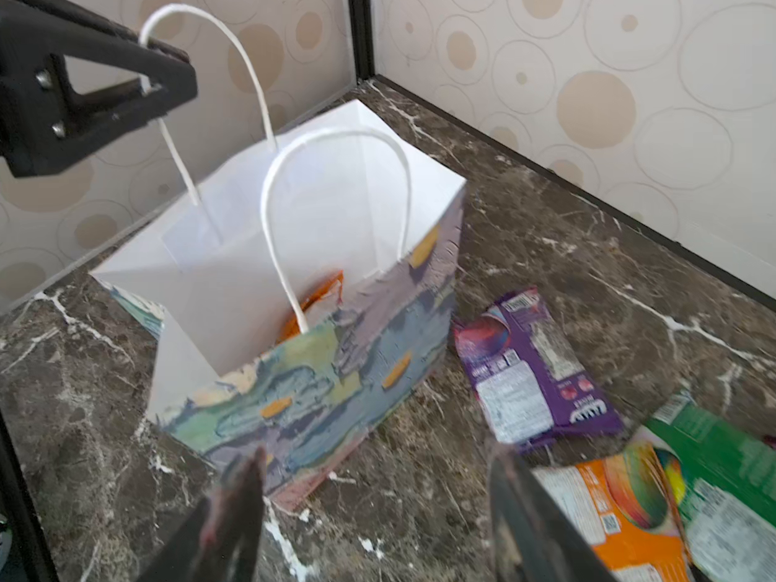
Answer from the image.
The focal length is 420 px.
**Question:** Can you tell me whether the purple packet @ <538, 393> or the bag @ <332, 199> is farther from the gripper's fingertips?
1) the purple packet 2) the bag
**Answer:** 1

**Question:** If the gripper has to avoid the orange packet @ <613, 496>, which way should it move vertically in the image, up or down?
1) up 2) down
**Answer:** 1

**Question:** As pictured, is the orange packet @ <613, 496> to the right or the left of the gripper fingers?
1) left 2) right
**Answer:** 2

